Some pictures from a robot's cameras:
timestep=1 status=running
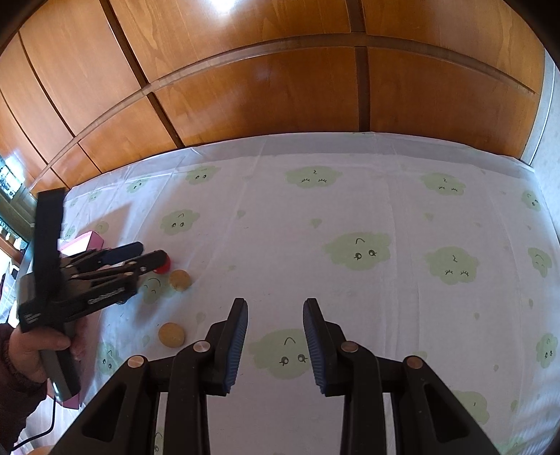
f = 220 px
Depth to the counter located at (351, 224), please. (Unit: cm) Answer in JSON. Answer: {"estimate_cm": 23}
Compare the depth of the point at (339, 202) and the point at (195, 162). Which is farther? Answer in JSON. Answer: {"estimate": "point at (195, 162)"}
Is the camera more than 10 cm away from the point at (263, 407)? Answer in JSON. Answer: {"estimate": true}
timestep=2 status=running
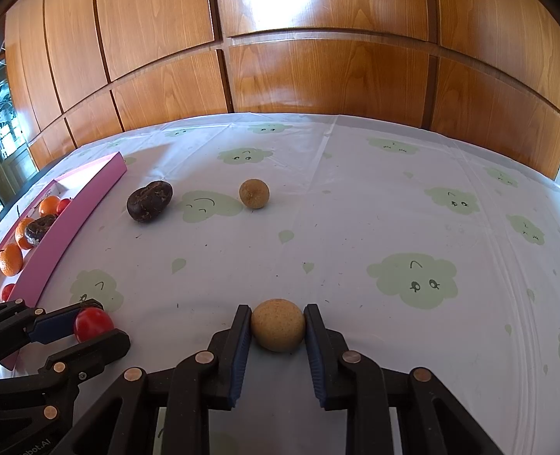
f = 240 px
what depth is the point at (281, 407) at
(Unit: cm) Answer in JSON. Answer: {"estimate_cm": 8}
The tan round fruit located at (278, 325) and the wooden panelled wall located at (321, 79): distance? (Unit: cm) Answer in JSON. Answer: {"estimate_cm": 41}
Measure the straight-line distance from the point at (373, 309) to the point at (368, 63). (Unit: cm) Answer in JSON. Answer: {"estimate_cm": 39}
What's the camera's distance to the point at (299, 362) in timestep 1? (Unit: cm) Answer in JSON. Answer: {"estimate_cm": 16}
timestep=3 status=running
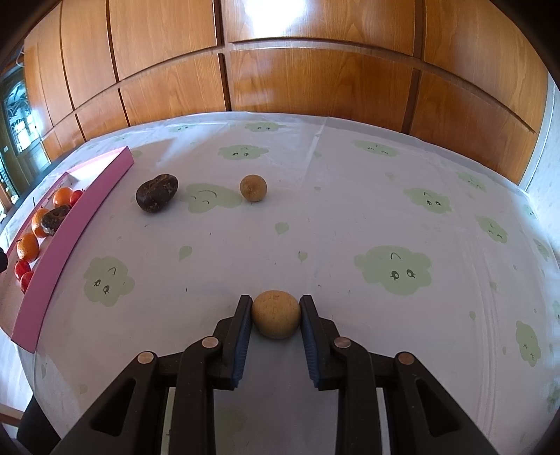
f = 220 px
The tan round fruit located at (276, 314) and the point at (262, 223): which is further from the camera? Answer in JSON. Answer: {"estimate": "point at (262, 223)"}
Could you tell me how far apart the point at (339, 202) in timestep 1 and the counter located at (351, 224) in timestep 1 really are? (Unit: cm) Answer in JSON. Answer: {"estimate_cm": 3}
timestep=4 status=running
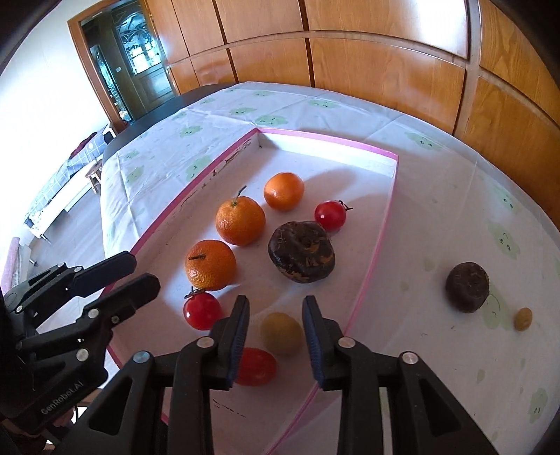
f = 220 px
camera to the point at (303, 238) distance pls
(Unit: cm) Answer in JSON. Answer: {"estimate_cm": 15}
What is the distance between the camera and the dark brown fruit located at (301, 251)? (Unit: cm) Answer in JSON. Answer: {"estimate_cm": 14}
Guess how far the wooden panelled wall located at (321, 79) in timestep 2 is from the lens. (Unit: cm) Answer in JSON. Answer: {"estimate_cm": 36}
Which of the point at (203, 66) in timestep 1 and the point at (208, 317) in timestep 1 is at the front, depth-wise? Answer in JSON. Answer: {"estimate": "point at (208, 317) in timestep 1"}
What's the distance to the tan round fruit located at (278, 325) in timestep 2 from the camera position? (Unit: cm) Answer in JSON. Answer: {"estimate_cm": 10}
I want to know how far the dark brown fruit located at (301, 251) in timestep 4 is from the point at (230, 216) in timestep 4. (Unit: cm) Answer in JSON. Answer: {"estimate_cm": 6}
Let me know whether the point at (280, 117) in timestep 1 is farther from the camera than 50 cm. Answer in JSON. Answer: {"estimate": false}
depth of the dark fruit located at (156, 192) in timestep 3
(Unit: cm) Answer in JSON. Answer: {"estimate_cm": 17}
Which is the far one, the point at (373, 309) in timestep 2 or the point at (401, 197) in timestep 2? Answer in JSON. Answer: {"estimate": "point at (401, 197) in timestep 2"}
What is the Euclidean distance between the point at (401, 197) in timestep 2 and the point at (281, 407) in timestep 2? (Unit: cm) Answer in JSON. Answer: {"estimate_cm": 19}
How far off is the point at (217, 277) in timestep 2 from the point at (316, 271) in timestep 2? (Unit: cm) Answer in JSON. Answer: {"estimate_cm": 6}
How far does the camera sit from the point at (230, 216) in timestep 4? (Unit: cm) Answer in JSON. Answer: {"estimate_cm": 16}
